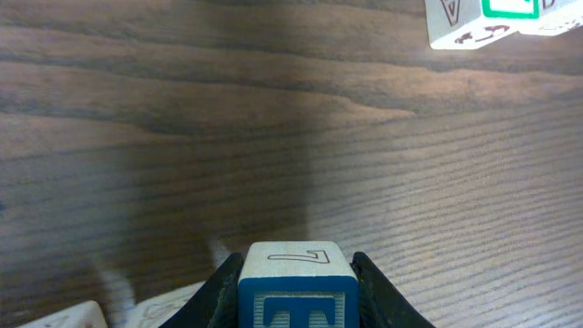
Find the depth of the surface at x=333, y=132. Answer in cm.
Around 13.1 cm
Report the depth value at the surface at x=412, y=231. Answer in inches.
Around 5.5 in
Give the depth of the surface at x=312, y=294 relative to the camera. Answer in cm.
Around 7.3 cm
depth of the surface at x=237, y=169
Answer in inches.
Around 4.7 in
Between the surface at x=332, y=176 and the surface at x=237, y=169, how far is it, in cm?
Around 4.0 cm
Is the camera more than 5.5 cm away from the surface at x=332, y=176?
Yep
